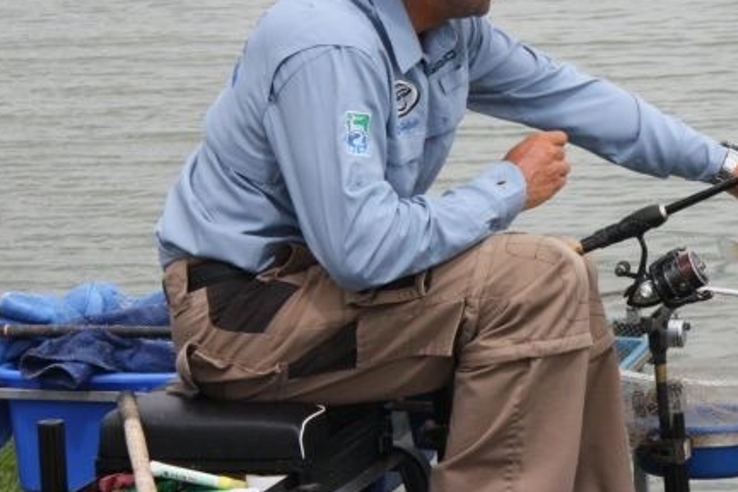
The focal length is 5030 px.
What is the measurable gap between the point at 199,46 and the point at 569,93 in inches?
521

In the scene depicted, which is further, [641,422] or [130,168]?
[130,168]

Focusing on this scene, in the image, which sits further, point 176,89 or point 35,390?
point 176,89

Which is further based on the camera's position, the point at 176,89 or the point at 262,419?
the point at 176,89

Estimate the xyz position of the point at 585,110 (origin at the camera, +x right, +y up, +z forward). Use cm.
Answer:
(38, 24, 879)

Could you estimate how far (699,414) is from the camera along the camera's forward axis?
9.03 meters

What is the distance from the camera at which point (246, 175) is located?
748cm

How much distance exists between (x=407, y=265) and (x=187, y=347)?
19.4 inches

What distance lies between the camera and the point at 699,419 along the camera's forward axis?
29.3 ft

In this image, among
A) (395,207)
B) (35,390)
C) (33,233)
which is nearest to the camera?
(395,207)

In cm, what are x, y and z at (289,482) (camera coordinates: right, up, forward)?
(-11, -34, 719)

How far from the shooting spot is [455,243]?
7.22 metres

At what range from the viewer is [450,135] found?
8.01 m

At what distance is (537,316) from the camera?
23.8ft

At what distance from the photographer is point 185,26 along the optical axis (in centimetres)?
2270

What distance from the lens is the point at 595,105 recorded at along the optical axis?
879 cm

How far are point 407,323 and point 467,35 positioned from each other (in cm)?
103

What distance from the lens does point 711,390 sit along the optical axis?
943cm

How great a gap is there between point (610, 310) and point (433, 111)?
7.01 ft

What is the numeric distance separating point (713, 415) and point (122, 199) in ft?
31.1

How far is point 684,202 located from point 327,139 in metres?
1.42

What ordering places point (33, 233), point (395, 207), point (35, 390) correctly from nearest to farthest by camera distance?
point (395, 207), point (35, 390), point (33, 233)

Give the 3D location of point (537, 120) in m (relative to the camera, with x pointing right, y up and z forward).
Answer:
(0.30, 0.22, 8.84)
